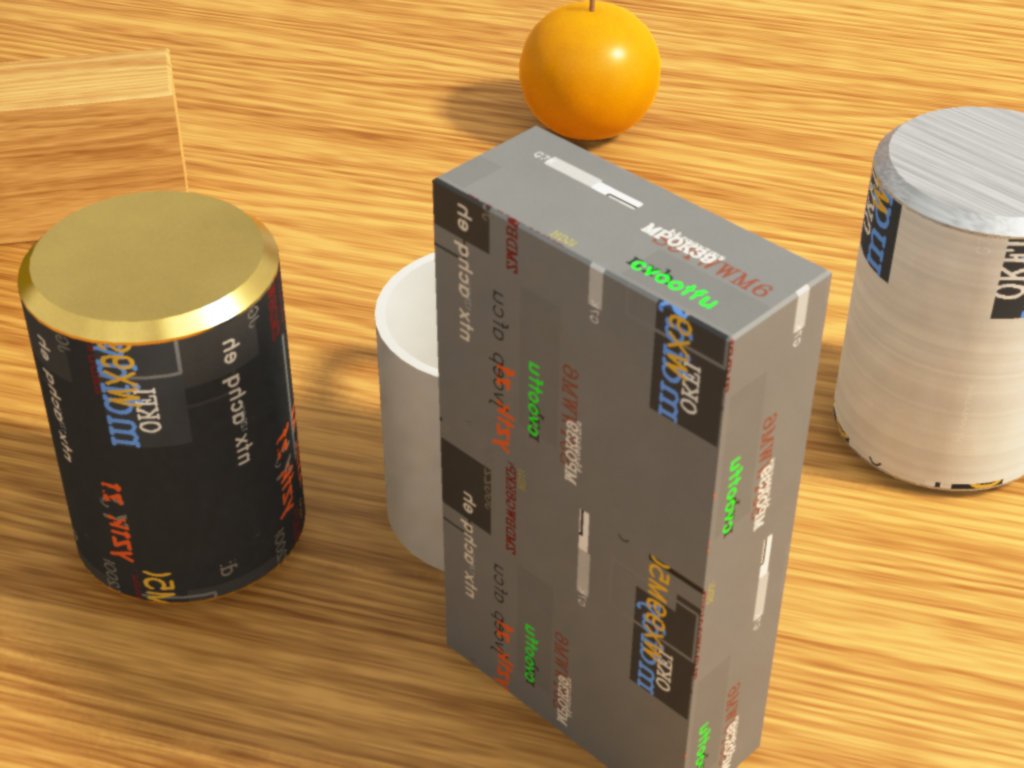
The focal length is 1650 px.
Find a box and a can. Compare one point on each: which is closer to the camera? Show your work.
Box: at (618, 448), depth: about 39.3 cm
Can: at (168, 392), depth: about 45.7 cm
Comparison: 39.3 < 45.7
Answer: box
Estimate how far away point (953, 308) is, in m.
0.507
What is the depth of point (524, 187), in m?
0.393
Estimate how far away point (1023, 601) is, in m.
0.517
